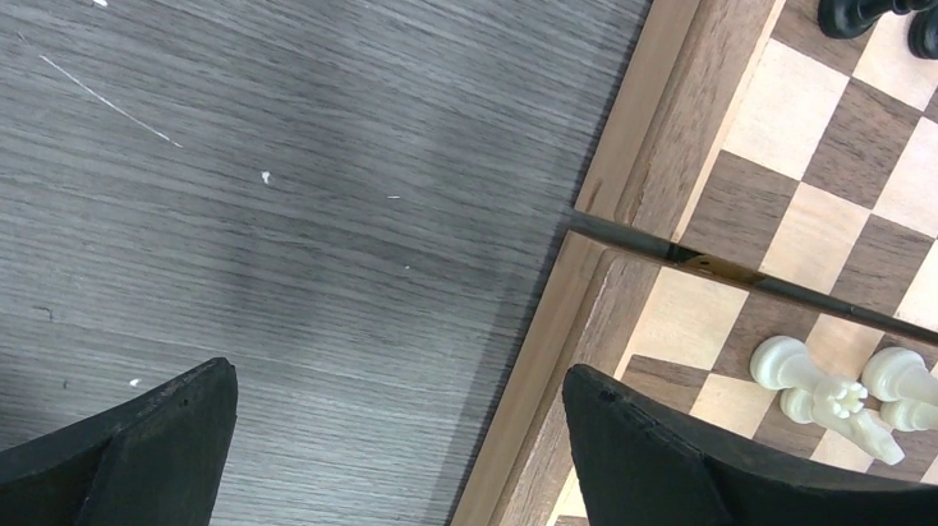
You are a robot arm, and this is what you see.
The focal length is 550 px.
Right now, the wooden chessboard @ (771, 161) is 4.8 inches from the gripper tips.
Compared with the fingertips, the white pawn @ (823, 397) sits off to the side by 4.7 inches to the right.
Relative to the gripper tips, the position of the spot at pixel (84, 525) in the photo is lower.
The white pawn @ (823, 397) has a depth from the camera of 6.0 inches.
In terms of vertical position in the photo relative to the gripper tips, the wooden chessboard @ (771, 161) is further up.
